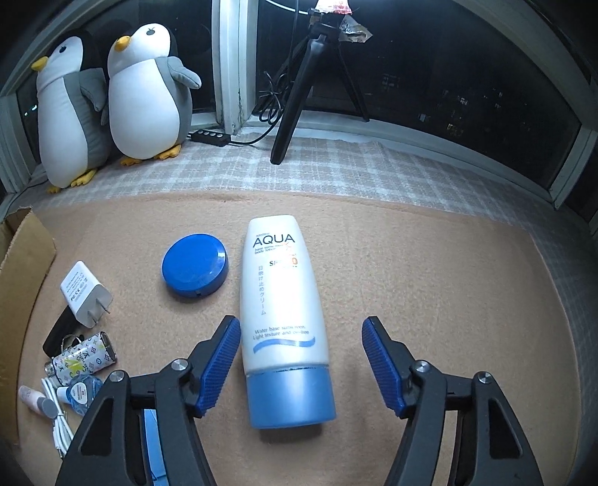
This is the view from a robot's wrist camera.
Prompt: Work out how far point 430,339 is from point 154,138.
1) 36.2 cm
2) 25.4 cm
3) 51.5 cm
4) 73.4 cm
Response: 1)

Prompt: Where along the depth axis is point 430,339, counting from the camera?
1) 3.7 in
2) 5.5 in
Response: 2)

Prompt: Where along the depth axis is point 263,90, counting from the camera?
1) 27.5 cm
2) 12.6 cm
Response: 1)

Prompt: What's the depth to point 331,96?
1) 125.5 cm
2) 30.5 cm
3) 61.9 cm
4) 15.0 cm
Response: 2)

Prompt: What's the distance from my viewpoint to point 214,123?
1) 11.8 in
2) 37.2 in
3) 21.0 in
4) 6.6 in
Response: 1)

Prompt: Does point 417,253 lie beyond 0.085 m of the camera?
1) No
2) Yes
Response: 2)

